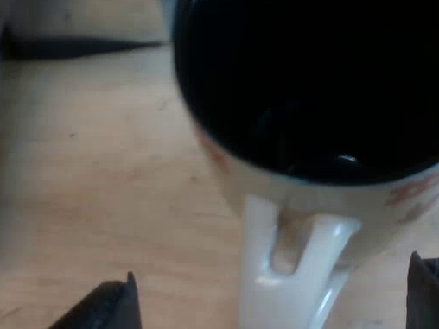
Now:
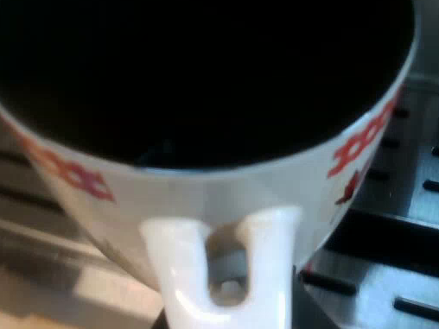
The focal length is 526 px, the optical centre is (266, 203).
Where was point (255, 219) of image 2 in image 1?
moved
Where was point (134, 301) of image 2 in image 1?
out of view
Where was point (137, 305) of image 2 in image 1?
out of view
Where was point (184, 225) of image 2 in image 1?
moved
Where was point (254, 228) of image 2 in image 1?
moved
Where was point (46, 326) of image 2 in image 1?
out of view
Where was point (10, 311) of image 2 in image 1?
out of view
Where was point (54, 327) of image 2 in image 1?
out of view
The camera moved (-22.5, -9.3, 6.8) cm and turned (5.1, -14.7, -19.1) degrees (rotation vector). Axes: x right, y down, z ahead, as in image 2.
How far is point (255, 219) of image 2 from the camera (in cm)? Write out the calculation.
Same point in image 1: it moved, so can't triangulate
Depth by eye ≈ 9.0 cm
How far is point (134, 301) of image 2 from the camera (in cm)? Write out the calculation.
Same point in image 1: out of view, so can't triangulate
Depth by eye ≈ 23.4 cm
